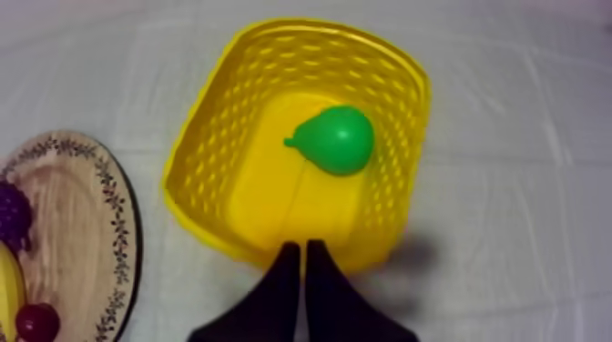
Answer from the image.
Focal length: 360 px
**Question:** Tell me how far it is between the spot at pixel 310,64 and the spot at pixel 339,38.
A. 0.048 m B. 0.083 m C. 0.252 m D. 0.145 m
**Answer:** A

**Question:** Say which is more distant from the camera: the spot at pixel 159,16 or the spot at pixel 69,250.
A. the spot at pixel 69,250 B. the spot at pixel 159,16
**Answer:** B

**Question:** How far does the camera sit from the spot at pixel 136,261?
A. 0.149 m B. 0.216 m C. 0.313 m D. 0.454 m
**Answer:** C

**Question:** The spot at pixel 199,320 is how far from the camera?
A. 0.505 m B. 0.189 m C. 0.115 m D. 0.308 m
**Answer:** D

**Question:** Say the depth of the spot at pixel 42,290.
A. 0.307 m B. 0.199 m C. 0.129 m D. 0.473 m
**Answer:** A

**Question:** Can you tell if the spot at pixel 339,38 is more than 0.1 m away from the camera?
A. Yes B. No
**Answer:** A

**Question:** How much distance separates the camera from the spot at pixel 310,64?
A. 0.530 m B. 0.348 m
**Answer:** B

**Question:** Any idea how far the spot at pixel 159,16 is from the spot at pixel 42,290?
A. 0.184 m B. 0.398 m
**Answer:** B

